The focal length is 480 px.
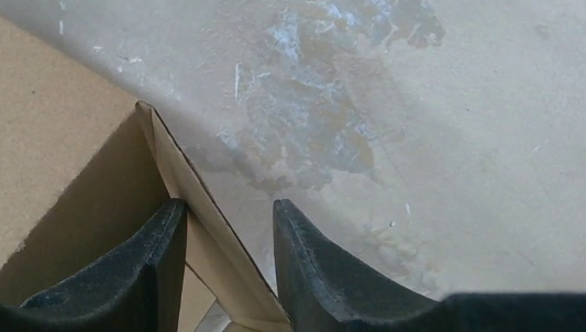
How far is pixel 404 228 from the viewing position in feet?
0.93

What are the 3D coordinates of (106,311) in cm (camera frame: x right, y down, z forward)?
(-2.5, 2.0, 6.2)

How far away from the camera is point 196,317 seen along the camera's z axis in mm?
274

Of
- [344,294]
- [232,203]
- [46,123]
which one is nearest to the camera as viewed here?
[344,294]

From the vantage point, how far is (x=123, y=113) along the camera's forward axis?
4.97 inches

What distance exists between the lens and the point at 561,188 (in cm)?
28.7

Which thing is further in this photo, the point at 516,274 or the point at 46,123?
the point at 516,274

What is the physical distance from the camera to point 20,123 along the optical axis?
0.400 ft

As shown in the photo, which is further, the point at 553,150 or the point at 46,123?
the point at 553,150

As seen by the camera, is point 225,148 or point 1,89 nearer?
point 1,89

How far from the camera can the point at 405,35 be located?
285 millimetres

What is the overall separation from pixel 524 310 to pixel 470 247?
0.871ft

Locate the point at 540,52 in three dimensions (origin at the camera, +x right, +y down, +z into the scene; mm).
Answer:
(139, -65, 287)

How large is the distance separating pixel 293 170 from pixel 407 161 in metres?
0.07

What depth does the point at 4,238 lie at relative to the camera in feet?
0.36

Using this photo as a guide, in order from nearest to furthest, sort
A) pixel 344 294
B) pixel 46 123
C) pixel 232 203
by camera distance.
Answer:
pixel 344 294 → pixel 46 123 → pixel 232 203

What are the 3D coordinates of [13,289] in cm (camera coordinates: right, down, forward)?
(-6.9, 3.1, 11.1)

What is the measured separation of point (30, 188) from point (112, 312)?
6.9cm

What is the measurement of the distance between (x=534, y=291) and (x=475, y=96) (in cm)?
11.5

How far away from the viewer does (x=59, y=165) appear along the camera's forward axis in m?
0.12

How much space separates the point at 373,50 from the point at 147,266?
22.6 centimetres

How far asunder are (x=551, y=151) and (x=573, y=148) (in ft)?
0.04

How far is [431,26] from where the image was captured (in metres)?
0.28
